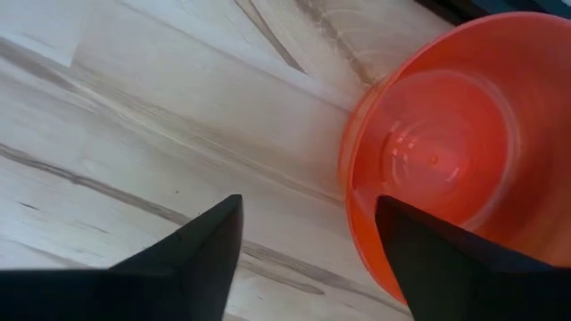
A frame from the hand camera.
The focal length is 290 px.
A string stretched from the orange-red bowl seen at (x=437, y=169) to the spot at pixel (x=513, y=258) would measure 3.4 in.
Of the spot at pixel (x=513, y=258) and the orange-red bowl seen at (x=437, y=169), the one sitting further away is the orange-red bowl seen at (x=437, y=169).
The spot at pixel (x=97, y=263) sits 5.6 in from the camera.
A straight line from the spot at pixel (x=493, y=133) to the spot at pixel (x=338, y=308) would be 4.8 in long.
